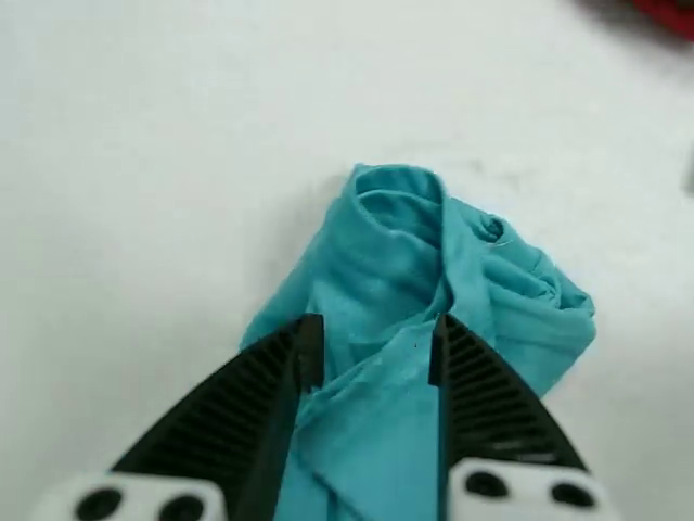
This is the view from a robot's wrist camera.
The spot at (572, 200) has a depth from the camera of 8 in.
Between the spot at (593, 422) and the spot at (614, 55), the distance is 6 in.
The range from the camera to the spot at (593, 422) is 8 in.
